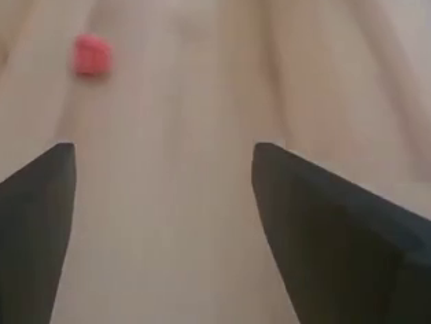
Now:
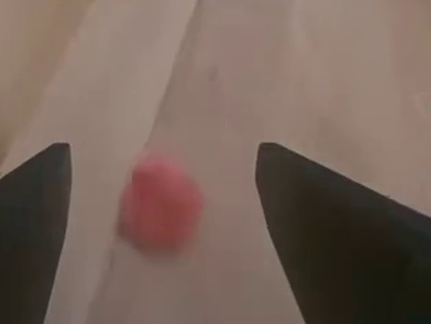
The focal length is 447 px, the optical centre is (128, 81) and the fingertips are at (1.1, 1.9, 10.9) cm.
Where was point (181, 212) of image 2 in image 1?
[101, 55]
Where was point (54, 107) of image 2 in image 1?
[30, 33]
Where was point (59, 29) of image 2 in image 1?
out of view
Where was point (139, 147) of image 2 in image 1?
[77, 34]
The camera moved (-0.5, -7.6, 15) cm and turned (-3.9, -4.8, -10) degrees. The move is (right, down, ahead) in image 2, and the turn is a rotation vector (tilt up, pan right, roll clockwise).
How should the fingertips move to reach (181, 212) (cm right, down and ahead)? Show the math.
Match in image 1: (101, 55)
Lens distortion: small
With the camera's turn undone = (101, 55) rotated by (3.9, 4.8, 10) degrees = (146, 23)
Parallax in y = 23 − 212 = -189 px
Pixels from centre = 23 − 81 = -58 px
Depth = (focal length × move down − pixels from centre × move ahead) / parallax = (447 × (-7.6) − (-58) × 15) / (-189) = (-3397.2 − (-870)) / (-189) = -2527.2 / (-189) = 13.4 cm
Right of the camera = (x − centre x) × depth / focal length = (181 − 128) × 13.4 / 447 = 1.6 cm
Down from the camera = (y − centre y) × depth / focal length = (212 − 81) × 13.4 / 447 = 3.9 cm
Offset = (right, down, depth) − fingertips = (1.6, 3.9, 13.4) − (1.1, 1.9, 10.9) = (0.5, 2.0, 2.5) cm
Is that point where the fingertips would close? no
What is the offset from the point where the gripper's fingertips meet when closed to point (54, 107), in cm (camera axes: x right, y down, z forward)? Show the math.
Match in image 1: (30, 33)
Lens distortion: small
With the camera's turn undone = (30, 33) rotated by (3.9, 4.8, 10) degrees = (80, -10)
Parallax in y = -10 − 107 = -117 px
Pixels from centre = -10 − 81 = -91 px
Depth = (focal length × move down − pixels from centre × move ahead) / parallax = (447 × (-7.6) − (-91) × 15) / (-117) = (-3397.2 − (-1365)) / (-117) = -2032.2 / (-117) = 17.4 cm
Right of the camera = (x − centre x) × depth / focal length = (54 − 128) × 17.4 / 447 = -2.9 cm
Down from the camera = (y − centre y) × depth / focal length = (107 − 81) × 17.4 / 447 = 1.0 cm
Offset = (right, down, depth) − fingertips = (-2.9, 1.0, 17.4) − (1.1, 1.9, 10.9) = (-4.0, -0.9, 6.5) cm
Is that point where the fingertips would close? no
